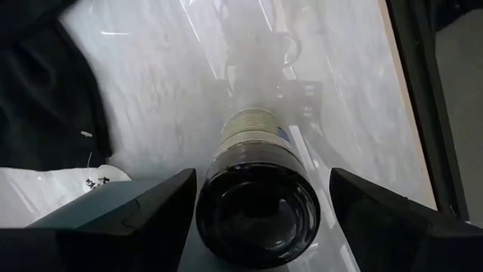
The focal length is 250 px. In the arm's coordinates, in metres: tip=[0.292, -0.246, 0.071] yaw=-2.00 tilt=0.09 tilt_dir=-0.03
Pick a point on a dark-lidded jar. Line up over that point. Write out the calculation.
Dark-lidded jar: pixel (253, 136)
Going straight down, the gripper lands at: (265, 180)
Gap right in the image ≈ -0.006 m
Gap up in the image ≈ 0.018 m
Image right, in the arm's axes = (cos(yaw), sin(yaw)) = (cos(-2.00), sin(-2.00)) = (-0.416, -0.909)
Image up, in the arm's axes = (-sin(yaw), cos(yaw)) = (0.909, -0.416)
Move = gap right × image right + gap up × image up = -0.006 × (-0.416, -0.909) + 0.018 × (0.909, -0.416) = (0.019, -0.002) m
Goal = tip + move = (0.292, -0.246) + (0.019, -0.002) = (0.311, -0.248) m
Length of the move = √(0.019² + (-0.002)²) = 0.019 m
Already lined up (within 0.02 m)? 0.019 < 0.02, so yes
